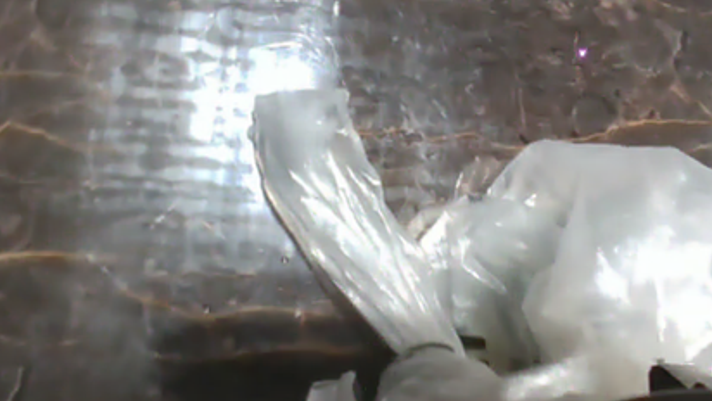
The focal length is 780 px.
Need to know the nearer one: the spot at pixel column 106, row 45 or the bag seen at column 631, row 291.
The bag seen at column 631, row 291 is the nearer one.
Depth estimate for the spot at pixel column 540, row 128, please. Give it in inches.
12.8 in, roughly.
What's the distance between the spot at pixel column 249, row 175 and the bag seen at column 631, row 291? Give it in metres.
Somewhere around 0.148 m.
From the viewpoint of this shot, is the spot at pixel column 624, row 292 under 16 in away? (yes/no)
yes
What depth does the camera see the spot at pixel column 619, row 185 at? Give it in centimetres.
The depth is 25.0 cm.
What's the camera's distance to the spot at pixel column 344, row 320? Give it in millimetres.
About 309 mm from the camera.
